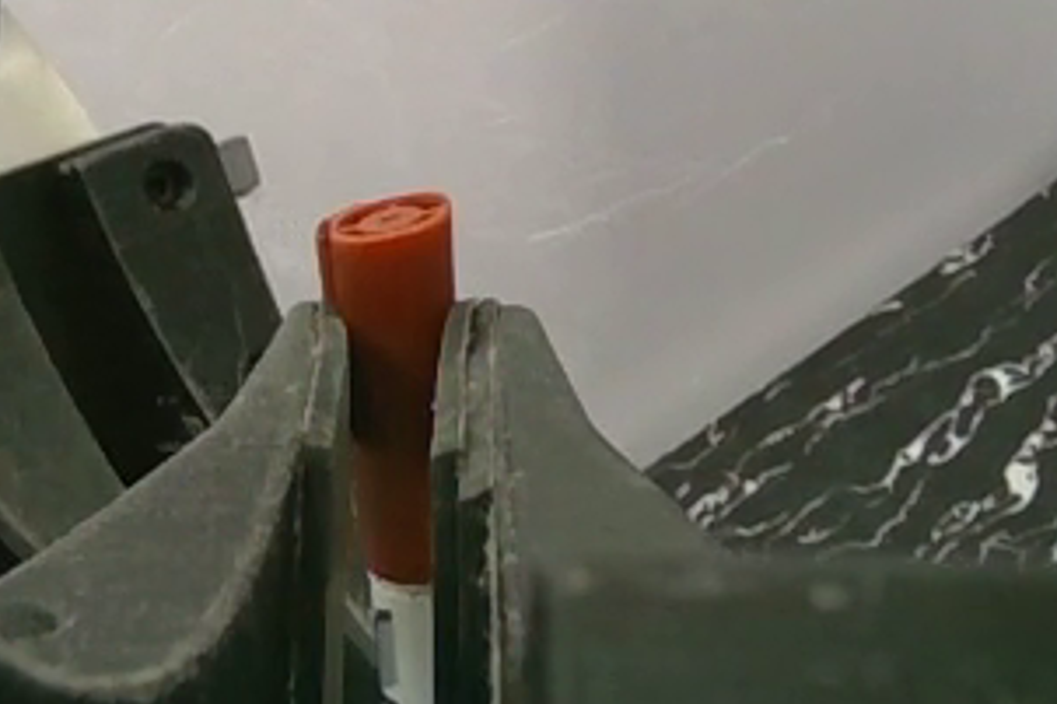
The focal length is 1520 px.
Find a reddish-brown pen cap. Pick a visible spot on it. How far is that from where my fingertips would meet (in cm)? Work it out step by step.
Where the fingertips would meet: at (410, 334), depth ~ 14.9 cm
Reddish-brown pen cap: at (386, 239), depth ~ 14.0 cm
Forward = object depth - fingertip depth = 14.0 - 14.9 = -0.9 cm
Right of the fingertips ~ -0.2 cm
Down from the fingertips ~ -1.0 cm
Distance = sqrt(forward**2 + right**2 + down**2) = sqrt((-0.9)**2 + (-0.2)**2 + (-1.0)**2) = 1.4 cm
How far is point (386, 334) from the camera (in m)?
0.140
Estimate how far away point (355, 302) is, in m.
0.140
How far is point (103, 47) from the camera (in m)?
0.723
